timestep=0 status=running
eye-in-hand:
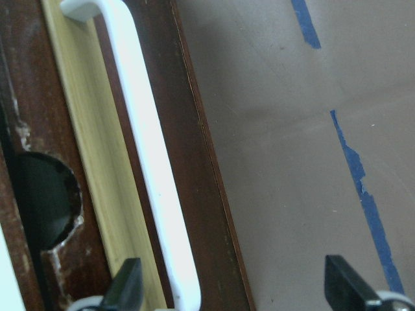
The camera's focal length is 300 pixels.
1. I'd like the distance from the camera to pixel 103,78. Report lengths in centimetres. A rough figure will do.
about 16 centimetres
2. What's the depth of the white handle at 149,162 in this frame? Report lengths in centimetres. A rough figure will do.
about 13 centimetres
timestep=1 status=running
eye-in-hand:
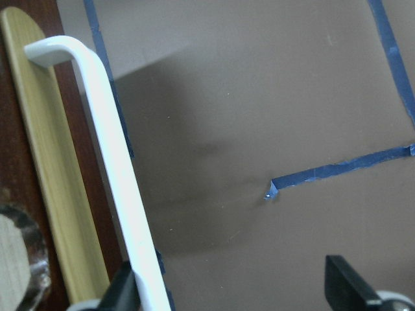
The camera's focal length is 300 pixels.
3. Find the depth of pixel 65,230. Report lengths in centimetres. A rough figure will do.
about 14 centimetres
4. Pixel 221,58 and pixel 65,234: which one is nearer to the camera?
pixel 65,234
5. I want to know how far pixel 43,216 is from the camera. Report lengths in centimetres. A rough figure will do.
about 14 centimetres
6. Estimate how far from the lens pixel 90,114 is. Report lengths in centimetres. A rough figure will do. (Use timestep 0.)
about 14 centimetres
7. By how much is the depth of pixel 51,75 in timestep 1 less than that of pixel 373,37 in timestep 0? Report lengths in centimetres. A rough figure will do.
6 centimetres
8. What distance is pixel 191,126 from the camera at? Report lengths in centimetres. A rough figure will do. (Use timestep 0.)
about 27 centimetres
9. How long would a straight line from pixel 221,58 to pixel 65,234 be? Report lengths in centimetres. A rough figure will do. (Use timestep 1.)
about 19 centimetres
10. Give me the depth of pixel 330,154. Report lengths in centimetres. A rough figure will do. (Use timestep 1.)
about 25 centimetres
